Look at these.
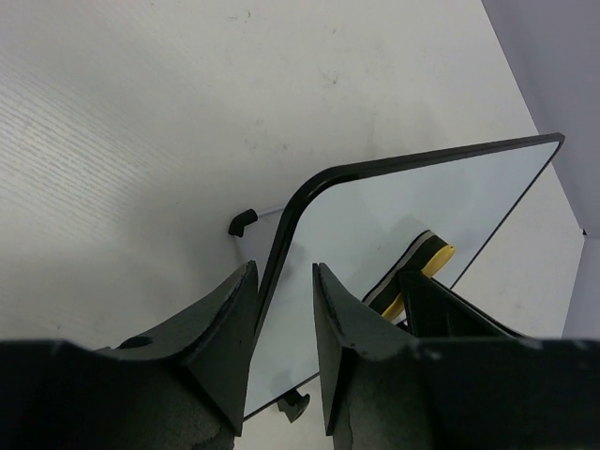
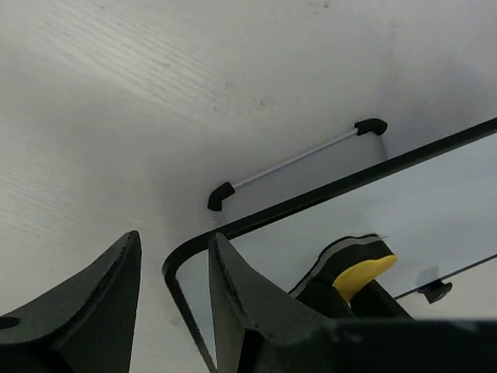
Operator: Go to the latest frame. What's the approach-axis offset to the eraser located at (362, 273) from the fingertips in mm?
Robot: ~31 millimeters
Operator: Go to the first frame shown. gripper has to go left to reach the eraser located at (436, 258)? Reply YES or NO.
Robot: NO
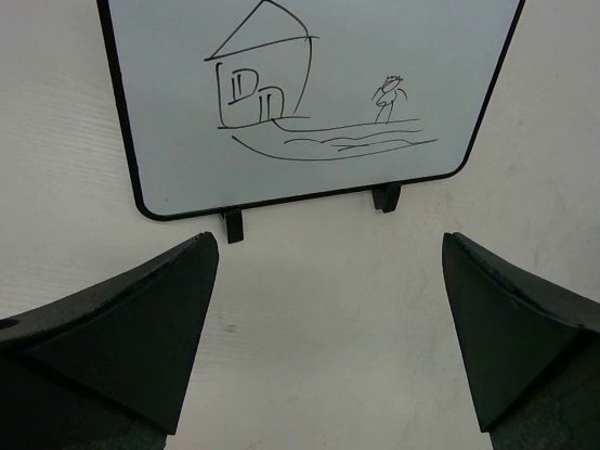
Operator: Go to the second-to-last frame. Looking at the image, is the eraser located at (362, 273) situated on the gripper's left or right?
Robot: right
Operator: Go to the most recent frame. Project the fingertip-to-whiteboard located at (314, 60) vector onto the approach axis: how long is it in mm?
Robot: ~176 millimeters
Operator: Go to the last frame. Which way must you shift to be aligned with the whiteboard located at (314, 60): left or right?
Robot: left
